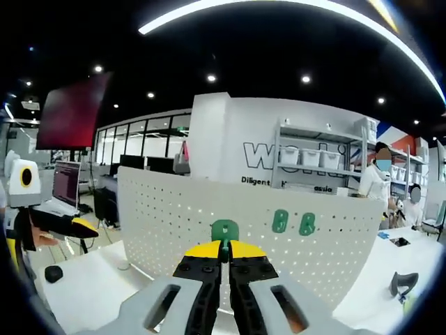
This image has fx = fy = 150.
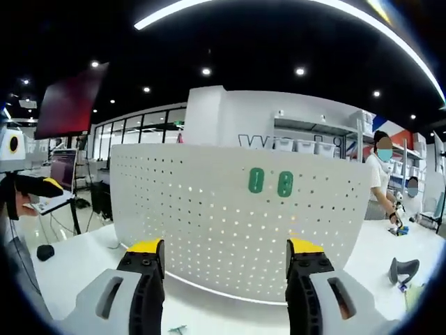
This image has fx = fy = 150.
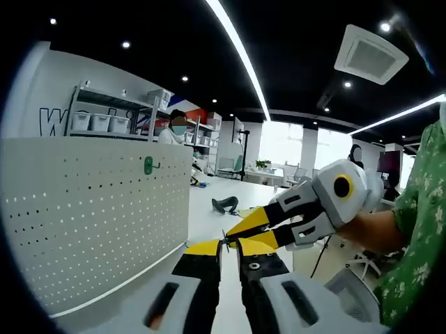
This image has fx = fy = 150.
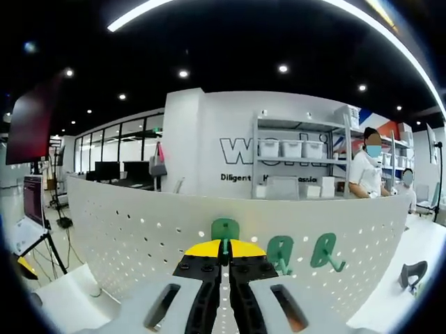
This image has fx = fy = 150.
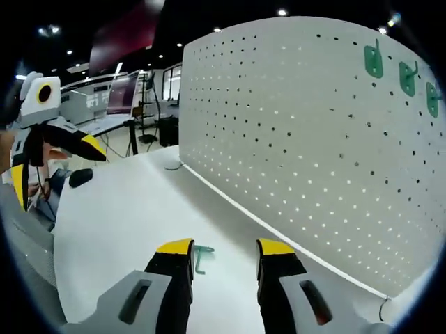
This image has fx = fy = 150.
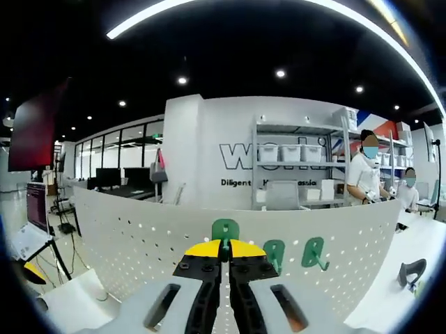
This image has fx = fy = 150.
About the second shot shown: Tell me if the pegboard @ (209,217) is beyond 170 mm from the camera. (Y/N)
Y
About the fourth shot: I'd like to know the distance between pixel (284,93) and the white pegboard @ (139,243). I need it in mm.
The actual distance between pixel (284,93) and the white pegboard @ (139,243) is close to 2991 mm.
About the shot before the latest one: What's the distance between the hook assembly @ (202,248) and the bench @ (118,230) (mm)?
The hook assembly @ (202,248) and the bench @ (118,230) sit about 164 mm from each other.
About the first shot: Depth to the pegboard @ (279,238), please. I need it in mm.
In camera coordinates, the pegboard @ (279,238) has a depth of 236 mm.
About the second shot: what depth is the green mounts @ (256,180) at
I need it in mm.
The distance between the camera and the green mounts @ (256,180) comes out to 252 mm.
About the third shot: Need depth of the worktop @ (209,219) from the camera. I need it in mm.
The worktop @ (209,219) appears at a camera distance of 763 mm.
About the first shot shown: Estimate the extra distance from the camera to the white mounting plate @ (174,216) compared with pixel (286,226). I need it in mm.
The range offset of the white mounting plate @ (174,216) beyond pixel (286,226) is 74 mm.
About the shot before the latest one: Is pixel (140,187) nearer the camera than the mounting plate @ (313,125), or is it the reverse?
Between pixel (140,187) and the mounting plate @ (313,125), the lens is nearest to the mounting plate @ (313,125).
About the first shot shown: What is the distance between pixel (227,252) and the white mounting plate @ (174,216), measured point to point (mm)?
The straight-line distance between pixel (227,252) and the white mounting plate @ (174,216) is 237 mm.
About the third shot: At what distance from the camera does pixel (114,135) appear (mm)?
Looking through the camera, pixel (114,135) is about 1625 mm away.
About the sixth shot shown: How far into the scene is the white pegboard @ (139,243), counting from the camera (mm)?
In camera coordinates, the white pegboard @ (139,243) has a depth of 180 mm.
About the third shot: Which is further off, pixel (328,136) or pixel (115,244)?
Of pixel (328,136) and pixel (115,244), the one sitting further away is pixel (328,136).
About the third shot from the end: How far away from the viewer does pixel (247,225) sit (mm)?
Seen from the camera, pixel (247,225) lies at a depth of 126 mm.
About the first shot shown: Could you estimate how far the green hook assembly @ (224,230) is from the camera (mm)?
The estimated depth of the green hook assembly @ (224,230) from the camera is 125 mm.
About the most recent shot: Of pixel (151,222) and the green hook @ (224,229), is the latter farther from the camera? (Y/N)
N
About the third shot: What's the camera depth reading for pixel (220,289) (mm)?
The z-distance from the camera to pixel (220,289) is 309 mm.
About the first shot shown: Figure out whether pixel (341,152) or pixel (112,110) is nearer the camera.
Pixel (112,110) and pixel (341,152) differ in depth, and the closer of them is pixel (341,152).
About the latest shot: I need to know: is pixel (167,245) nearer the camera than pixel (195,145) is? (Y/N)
Y
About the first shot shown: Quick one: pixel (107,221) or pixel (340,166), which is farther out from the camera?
From the camera's viewpoint, the farther of pixel (340,166) and pixel (107,221) is pixel (340,166).
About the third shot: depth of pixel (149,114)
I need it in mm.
Pixel (149,114) lies at roughly 2712 mm from the camera.
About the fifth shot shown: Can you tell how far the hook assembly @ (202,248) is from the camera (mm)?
The hook assembly @ (202,248) lies at roughly 200 mm from the camera.
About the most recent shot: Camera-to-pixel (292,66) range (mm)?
The camera is separated from pixel (292,66) by 1861 mm.
